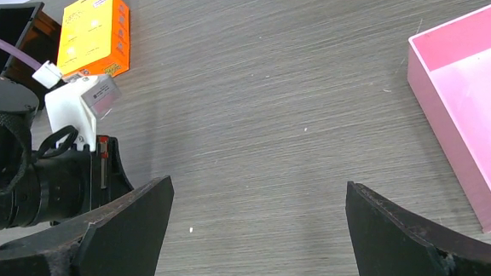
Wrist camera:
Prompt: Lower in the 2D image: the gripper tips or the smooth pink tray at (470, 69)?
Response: The gripper tips are lower in the 2D image.

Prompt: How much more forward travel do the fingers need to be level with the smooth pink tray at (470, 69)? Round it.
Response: 19 cm from the fingertips.

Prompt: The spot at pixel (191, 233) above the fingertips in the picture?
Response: No.

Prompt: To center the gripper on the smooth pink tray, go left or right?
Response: The answer is right.

